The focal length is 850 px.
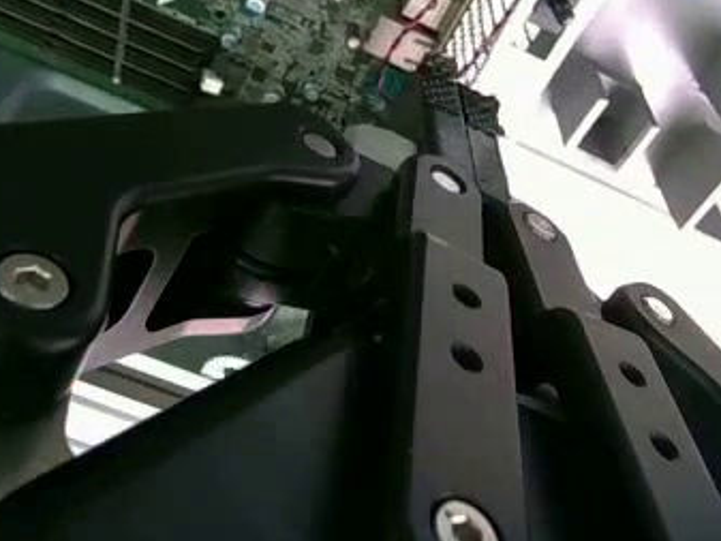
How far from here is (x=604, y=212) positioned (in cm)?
42.8

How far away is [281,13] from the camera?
1.149ft

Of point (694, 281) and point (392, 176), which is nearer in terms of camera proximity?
point (392, 176)

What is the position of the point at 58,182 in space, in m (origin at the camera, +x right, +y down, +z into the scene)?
(-0.030, -0.009, 0.085)

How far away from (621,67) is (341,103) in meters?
0.13

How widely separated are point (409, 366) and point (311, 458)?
12mm

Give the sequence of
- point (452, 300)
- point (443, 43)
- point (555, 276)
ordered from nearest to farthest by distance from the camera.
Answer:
point (452, 300)
point (555, 276)
point (443, 43)

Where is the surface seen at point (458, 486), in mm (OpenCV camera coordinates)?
(8, 17, 69)

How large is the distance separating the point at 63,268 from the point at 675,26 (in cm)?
34.3

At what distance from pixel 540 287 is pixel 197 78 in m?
0.29

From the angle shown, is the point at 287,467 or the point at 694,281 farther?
the point at 694,281

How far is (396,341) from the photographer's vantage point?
0.280 feet

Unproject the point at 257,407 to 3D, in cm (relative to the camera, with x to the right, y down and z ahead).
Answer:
(-0.9, 1.2, 7.6)

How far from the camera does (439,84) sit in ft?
0.51

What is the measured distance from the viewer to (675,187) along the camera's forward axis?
39.2 centimetres

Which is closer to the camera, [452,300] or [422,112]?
[452,300]

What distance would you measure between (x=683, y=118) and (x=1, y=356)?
1.223ft

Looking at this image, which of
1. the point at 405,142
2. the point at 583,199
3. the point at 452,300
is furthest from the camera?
the point at 583,199

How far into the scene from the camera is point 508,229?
121mm

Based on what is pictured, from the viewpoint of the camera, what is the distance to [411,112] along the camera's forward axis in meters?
0.15

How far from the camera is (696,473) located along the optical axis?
84mm

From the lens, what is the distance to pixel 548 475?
0.09 metres

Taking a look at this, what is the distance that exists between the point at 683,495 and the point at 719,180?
315 mm
